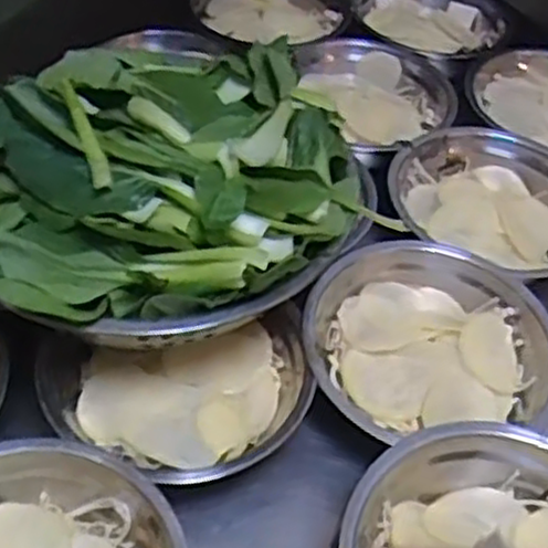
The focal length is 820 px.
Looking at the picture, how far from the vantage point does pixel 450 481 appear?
0.547 meters

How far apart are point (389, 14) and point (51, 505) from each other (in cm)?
68.7

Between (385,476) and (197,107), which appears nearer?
(385,476)

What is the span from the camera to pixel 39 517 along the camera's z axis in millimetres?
503

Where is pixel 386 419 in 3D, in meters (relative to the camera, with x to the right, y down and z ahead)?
(0.080, 0.103, 0.596)

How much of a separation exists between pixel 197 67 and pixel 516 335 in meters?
0.328

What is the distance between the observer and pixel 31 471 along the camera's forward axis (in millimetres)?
533

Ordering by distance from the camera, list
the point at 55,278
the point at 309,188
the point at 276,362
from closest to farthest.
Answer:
the point at 55,278
the point at 309,188
the point at 276,362

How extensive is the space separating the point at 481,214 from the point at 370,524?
0.332m

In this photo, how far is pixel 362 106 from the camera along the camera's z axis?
0.851m

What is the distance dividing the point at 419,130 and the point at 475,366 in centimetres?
31.4

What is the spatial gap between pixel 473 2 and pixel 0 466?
0.788m

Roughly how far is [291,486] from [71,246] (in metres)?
0.234

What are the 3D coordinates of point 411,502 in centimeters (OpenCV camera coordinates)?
(8.7, 14.4, 52.9)

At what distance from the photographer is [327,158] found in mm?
595

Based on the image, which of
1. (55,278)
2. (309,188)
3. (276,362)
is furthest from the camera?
(276,362)

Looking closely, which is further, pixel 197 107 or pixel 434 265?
pixel 434 265

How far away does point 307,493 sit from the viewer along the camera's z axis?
0.595 m

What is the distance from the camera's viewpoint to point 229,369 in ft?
1.996

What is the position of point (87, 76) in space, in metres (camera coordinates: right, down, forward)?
(-0.135, -0.143, 0.587)

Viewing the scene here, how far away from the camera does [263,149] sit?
53.9cm

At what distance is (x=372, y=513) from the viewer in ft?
1.666
